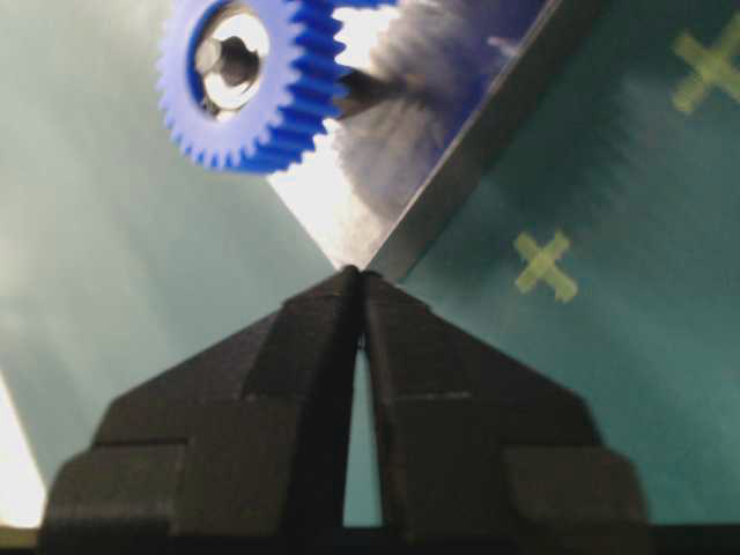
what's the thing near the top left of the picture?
it's a blue toothed gear on a metal shaft.
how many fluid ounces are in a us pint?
there are 16 us fluid ounces in a us pint.
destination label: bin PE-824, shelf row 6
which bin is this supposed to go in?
bin PE-824
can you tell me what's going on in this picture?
a dark two-fingered gripper is pointing at a shiny metal plate with a blue gear above it, over a green surface with yellowish x marks.
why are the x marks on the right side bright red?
they're not red, they're a yellowish green.
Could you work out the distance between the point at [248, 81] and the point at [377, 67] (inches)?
1.9 inches.
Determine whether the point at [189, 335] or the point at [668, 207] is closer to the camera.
The point at [668, 207].
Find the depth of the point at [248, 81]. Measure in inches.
8.4 inches.
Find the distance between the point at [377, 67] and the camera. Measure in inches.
9.5 inches.
